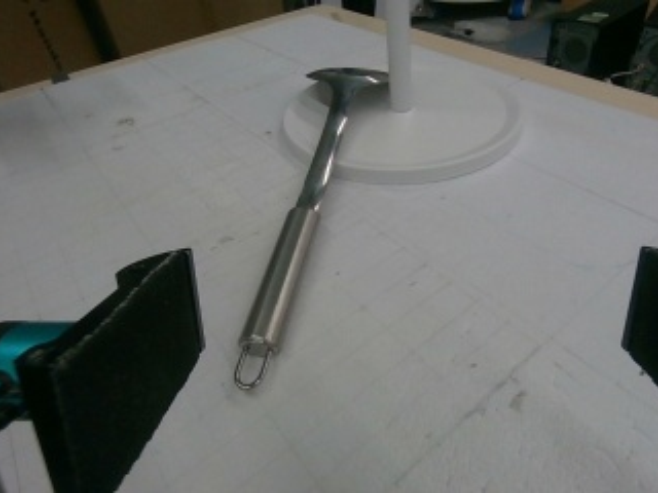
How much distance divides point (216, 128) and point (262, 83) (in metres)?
0.104

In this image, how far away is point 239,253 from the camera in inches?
11.33

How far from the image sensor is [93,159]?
15.94 inches

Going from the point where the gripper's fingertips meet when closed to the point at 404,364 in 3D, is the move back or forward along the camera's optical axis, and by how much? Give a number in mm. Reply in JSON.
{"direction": "forward", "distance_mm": 101}

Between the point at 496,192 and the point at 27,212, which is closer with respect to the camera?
the point at 496,192

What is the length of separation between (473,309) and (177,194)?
0.773ft

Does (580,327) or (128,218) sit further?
(128,218)

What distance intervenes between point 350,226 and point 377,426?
0.446 feet

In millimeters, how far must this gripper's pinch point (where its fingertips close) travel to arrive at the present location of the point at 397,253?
160

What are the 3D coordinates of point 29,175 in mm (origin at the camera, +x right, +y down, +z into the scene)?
(-252, -60, 396)

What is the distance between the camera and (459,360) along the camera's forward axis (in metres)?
0.210

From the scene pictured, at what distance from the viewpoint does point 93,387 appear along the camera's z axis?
0.064 m

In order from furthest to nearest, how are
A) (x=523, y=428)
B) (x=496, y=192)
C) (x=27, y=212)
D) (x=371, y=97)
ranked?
(x=371, y=97) → (x=27, y=212) → (x=496, y=192) → (x=523, y=428)

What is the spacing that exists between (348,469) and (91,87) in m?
0.533

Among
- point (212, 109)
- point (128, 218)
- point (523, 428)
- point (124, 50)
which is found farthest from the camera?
point (124, 50)

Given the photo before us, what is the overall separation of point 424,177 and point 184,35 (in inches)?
71.74

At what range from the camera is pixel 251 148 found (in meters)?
0.387

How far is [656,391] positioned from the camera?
18.5 cm

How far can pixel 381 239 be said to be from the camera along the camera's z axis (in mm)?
282

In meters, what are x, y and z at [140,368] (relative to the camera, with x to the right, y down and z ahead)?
(-0.030, 0.020, 0.074)

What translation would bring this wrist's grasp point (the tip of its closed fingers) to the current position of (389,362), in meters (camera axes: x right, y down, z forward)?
(0.012, 0.050, 0.104)

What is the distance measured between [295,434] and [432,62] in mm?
434

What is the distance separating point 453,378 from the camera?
204 millimetres

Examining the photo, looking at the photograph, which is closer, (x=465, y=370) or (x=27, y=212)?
(x=465, y=370)

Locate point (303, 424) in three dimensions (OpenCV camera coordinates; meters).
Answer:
(-0.011, 0.078, 0.198)

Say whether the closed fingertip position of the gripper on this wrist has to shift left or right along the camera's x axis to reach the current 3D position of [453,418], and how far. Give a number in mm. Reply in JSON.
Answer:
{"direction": "right", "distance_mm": 36}

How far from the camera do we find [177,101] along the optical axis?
480mm
